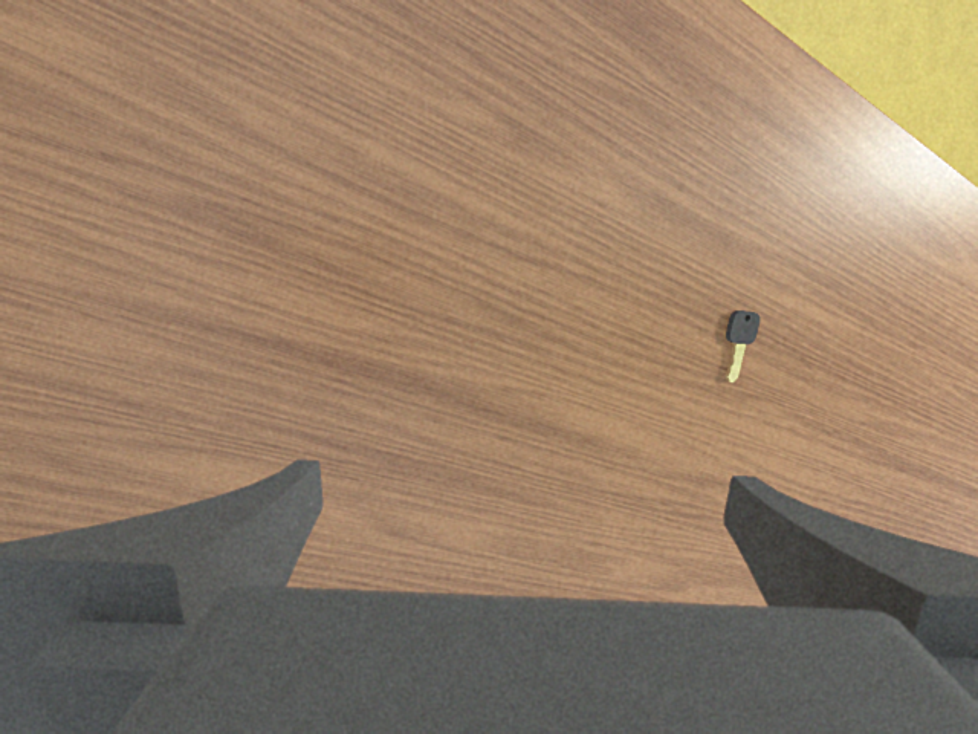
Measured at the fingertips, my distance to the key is 24.1 centimetres.
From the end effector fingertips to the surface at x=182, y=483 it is 19.4 centimetres.
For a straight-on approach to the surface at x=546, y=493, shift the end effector 2.2 centimetres right and 9.9 centimetres down.
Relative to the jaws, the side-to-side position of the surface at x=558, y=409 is 2.7 centimetres right.
